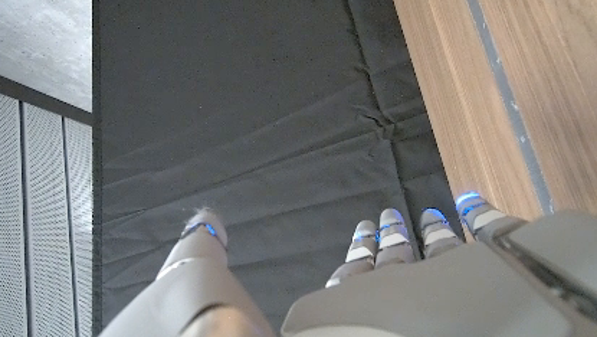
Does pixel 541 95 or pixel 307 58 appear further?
pixel 307 58

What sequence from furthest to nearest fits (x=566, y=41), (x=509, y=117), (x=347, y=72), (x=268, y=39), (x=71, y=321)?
(x=71, y=321) → (x=268, y=39) → (x=347, y=72) → (x=509, y=117) → (x=566, y=41)

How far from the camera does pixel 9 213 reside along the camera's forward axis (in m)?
1.31

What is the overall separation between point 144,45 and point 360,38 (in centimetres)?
61.9

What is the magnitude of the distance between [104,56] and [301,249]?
810 millimetres

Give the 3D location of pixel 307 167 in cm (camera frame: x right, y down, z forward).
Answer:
(1.8, 0.0, 66.8)

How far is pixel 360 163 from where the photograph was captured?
2.051 ft

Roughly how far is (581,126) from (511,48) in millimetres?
75

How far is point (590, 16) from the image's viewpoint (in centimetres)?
14.7

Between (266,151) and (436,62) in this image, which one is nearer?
(436,62)

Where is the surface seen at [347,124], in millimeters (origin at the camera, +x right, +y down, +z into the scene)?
(99, -80, 647)

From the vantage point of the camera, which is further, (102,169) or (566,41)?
(102,169)

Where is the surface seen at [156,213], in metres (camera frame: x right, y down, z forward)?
(-0.348, 0.103, 0.781)

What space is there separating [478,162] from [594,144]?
0.18m

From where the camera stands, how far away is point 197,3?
867 millimetres

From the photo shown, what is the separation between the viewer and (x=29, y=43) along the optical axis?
1.29 meters

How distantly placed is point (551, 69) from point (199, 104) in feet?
2.42

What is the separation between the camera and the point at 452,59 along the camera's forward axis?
0.34m

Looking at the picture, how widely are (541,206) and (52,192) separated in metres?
1.82

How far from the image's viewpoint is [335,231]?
0.63m

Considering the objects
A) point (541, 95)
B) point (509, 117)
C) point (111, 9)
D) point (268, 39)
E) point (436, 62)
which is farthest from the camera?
point (111, 9)

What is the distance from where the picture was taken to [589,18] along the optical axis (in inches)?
5.84

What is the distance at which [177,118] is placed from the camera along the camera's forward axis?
0.82 meters
